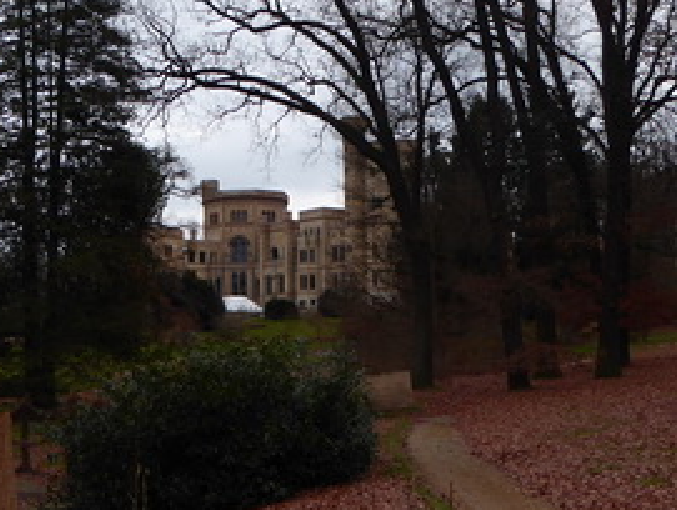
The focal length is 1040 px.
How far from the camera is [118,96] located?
26424mm

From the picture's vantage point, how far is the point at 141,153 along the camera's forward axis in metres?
28.0

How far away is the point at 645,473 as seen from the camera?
11.5m

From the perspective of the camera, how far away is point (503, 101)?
30.9 meters

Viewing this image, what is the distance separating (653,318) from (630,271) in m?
3.19

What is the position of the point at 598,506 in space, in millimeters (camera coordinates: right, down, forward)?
(2428, 2372, 9972)

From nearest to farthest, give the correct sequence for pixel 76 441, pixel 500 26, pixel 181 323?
1. pixel 76 441
2. pixel 500 26
3. pixel 181 323

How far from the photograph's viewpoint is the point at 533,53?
85.5ft

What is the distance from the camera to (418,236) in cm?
2605

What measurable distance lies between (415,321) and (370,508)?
55.7 feet

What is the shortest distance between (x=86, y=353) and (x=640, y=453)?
1570cm

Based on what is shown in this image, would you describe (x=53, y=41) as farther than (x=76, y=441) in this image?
Yes

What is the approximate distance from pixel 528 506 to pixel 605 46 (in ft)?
56.3

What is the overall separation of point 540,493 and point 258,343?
4258 mm

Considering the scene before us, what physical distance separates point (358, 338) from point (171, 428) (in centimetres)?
2074

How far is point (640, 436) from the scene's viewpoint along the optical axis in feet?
47.5

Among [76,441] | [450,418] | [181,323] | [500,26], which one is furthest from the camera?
[181,323]

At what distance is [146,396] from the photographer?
12.3 meters

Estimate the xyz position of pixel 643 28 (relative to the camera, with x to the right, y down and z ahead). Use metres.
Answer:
(7.11, -5.30, 25.45)

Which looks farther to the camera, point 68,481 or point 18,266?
point 18,266

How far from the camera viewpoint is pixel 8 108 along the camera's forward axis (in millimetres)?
26286

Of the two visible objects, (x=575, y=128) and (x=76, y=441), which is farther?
(x=575, y=128)

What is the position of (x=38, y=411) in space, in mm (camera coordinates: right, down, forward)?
(-6661, 3468, 22459)
